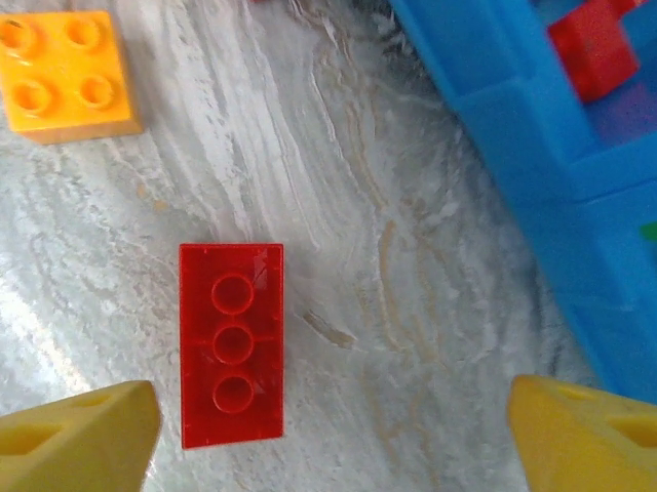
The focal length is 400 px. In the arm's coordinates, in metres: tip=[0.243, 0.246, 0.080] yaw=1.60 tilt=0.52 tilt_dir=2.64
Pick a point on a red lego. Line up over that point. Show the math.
Red lego: pixel (231, 282)
Where the gripper would land: (288, 340)
Gap right in the image ~ -0.021 m
Gap up in the image ~ 0.025 m
Image right, in the arm's axes = (cos(yaw), sin(yaw)) = (cos(1.60), sin(1.60)) = (-0.029, 1.000)
Image up, in the arm's axes = (-sin(yaw), cos(yaw)) = (-1.000, -0.029)
Move = gap right * image right + gap up * image up = -0.021 * (-0.029, 1.000) + 0.025 * (-1.000, -0.029) = (-0.024, -0.022) m
Goal = tip + move = (0.243, 0.246) + (-0.024, -0.022) = (0.219, 0.224) m
Distance to move = sqrt((-0.024)**2 + (-0.022)**2) = 0.033 m
Lined up already (within 0.02 m)? 0.033 >= 0.02, so no
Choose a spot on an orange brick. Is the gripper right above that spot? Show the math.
Orange brick: pixel (63, 64)
Where the gripper would land: (288, 340)
Gap right in the image ~ -0.067 m
Gap up in the image ~ 0.089 m
Image right, in the arm's axes = (cos(yaw), sin(yaw)) = (cos(1.60), sin(1.60)) = (-0.029, 1.000)
Image up, in the arm's axes = (-sin(yaw), cos(yaw)) = (-1.000, -0.029)
Move = gap right * image right + gap up * image up = -0.067 * (-0.029, 1.000) + 0.089 * (-1.000, -0.029) = (-0.087, -0.070) m
Goal = tip + move = (0.243, 0.246) + (-0.087, -0.070) = (0.156, 0.176) m
Distance to move = sqrt((-0.087)**2 + (-0.070)**2) = 0.112 m
Lined up (within 0.02 m)? 0.112 >= 0.02, so no
